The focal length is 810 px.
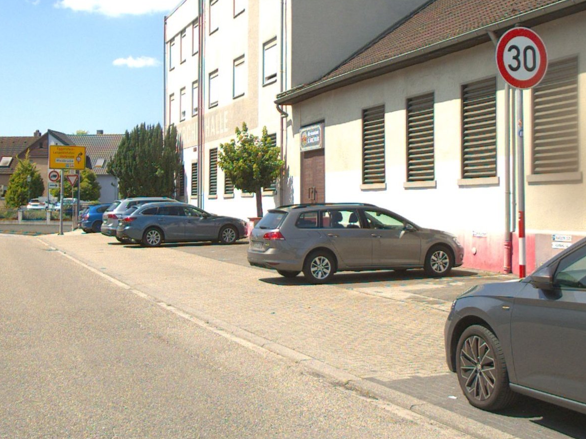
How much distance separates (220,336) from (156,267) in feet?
31.1

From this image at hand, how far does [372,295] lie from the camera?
1360cm

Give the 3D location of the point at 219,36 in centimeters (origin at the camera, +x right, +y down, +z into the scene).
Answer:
(-327, -781, 3589)

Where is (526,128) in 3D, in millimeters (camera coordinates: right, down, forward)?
(4693, -1754, 16712)

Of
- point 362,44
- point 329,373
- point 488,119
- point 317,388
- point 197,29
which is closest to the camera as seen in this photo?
point 317,388

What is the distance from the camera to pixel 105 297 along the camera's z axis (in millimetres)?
13501

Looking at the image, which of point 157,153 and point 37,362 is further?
point 157,153

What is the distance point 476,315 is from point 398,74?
50.4 ft

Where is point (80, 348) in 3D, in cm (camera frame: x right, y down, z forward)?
(-227, 132, 857)

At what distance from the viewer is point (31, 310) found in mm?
11444

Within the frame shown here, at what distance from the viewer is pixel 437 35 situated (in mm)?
21540

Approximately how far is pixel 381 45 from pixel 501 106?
32.5 ft

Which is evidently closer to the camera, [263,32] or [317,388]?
[317,388]

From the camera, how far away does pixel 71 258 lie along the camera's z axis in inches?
905

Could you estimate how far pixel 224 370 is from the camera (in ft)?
25.5

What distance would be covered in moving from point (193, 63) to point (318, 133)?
15.9 meters

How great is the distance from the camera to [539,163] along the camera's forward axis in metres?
16.4

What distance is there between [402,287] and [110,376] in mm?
8139

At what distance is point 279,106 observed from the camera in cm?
2858

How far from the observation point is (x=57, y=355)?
8125mm

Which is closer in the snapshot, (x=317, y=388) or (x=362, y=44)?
(x=317, y=388)

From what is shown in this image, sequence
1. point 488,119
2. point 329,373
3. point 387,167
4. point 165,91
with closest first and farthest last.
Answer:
point 329,373 < point 488,119 < point 387,167 < point 165,91

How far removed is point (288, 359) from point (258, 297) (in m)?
5.07
